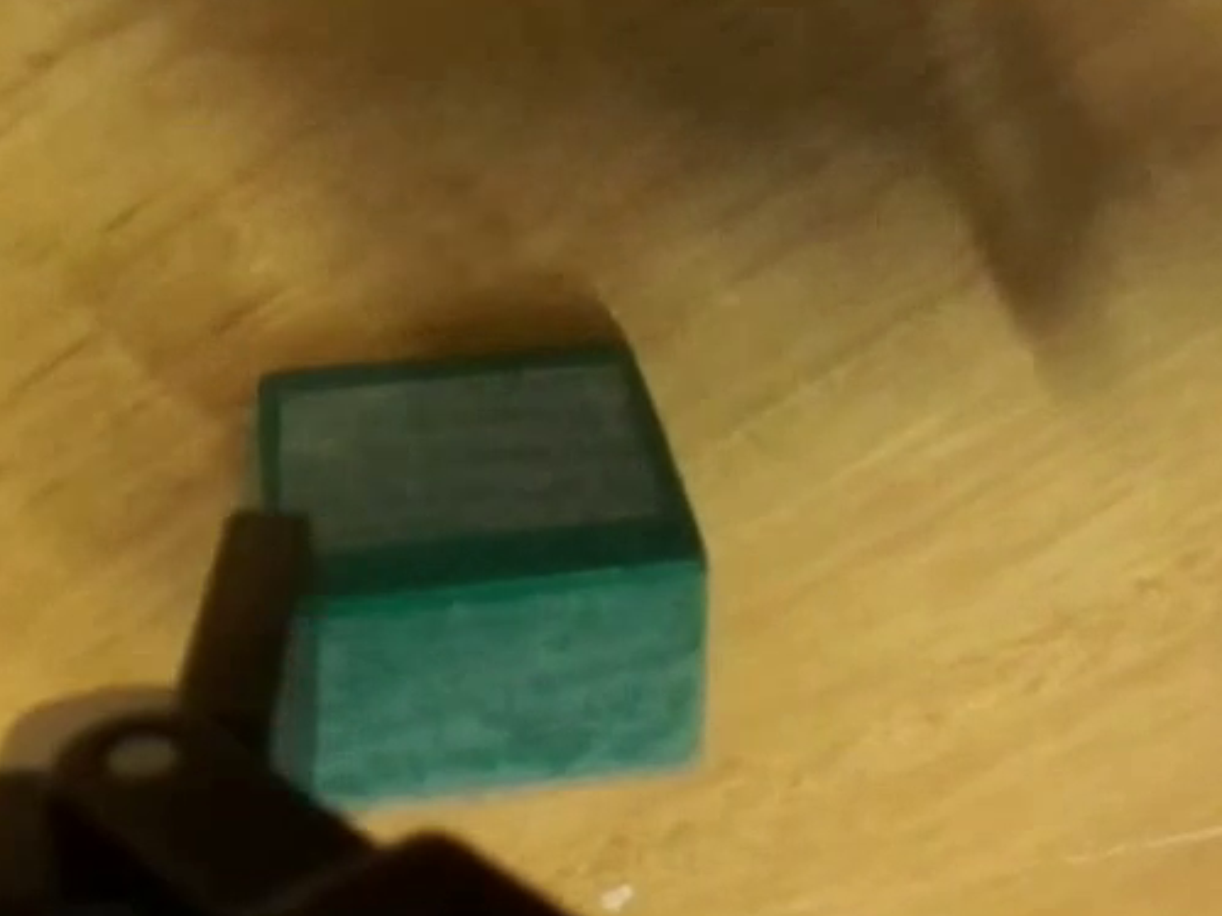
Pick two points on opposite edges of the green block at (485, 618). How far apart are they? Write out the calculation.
True size ~ 4.4 cm
Edge pixels: (457, 357), (504, 790)
Apparent size = sqrt((504 - 457)**2 + (790 - 357)**2) = 436 px
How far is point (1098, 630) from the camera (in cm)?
22.4
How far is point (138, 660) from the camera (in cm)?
20.7
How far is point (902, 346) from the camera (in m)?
0.195
